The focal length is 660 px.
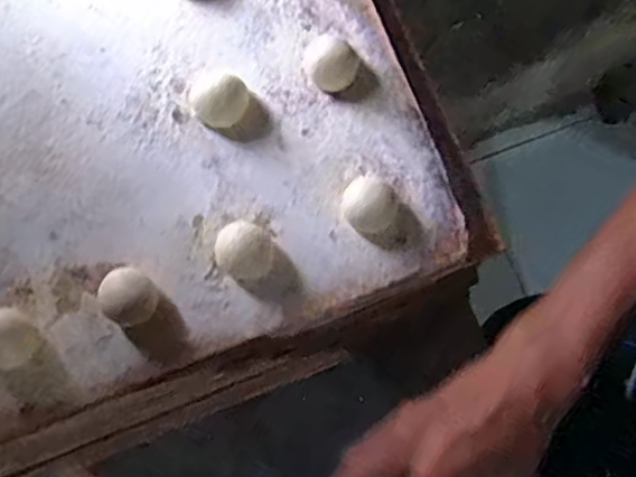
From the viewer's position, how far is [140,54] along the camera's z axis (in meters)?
0.426

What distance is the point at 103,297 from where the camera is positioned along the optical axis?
1.229 feet

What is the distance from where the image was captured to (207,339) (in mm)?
382

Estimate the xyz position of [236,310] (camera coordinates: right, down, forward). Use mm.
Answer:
(-47, 42, 386)

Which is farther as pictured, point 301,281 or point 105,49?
point 105,49

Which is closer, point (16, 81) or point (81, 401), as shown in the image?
point (81, 401)

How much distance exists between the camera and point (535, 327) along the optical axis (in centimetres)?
38.5

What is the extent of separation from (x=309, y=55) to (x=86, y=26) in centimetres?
15.0

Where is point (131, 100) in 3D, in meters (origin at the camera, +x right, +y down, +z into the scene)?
(-0.117, -0.087, 0.420)

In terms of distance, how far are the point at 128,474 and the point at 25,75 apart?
0.332 metres

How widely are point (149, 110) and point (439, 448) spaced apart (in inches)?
10.49

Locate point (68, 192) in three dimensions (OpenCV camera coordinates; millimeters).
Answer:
(-152, -29, 412)

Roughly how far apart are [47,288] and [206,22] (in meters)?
0.192

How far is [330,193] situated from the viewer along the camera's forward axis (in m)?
0.396

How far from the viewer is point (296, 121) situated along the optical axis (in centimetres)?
40.6

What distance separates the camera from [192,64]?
0.421 metres

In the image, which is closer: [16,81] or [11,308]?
[11,308]

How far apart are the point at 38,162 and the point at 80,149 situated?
0.089ft

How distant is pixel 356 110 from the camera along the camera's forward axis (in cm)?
40.3

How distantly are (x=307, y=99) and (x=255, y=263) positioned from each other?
11.0 centimetres

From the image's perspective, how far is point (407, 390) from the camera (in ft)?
1.902
